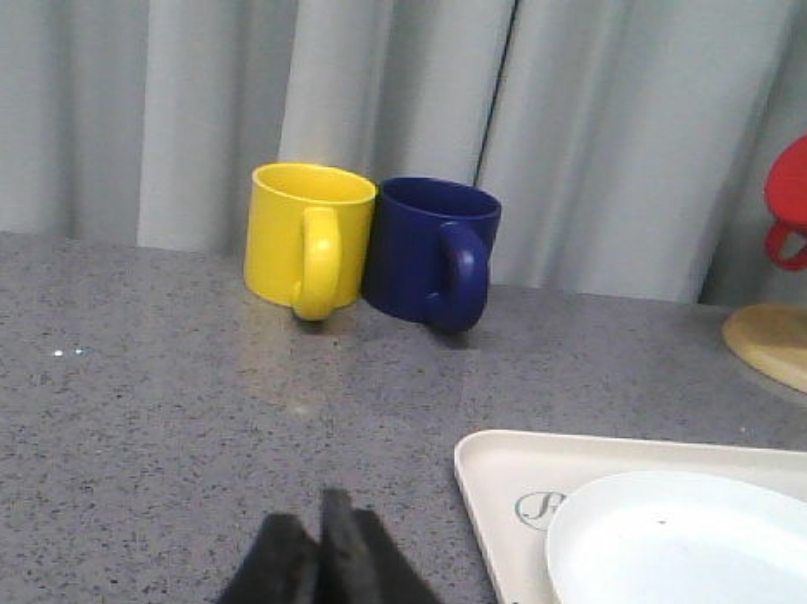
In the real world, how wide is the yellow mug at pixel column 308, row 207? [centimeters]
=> About 8.4 centimeters.
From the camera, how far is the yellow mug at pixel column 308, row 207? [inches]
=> I'd estimate 22.0 inches.
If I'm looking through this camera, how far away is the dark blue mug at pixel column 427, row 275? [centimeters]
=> I'd estimate 58.3 centimeters.
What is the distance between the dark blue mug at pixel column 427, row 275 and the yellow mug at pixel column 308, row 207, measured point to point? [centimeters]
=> Somewhere around 9.5 centimeters.
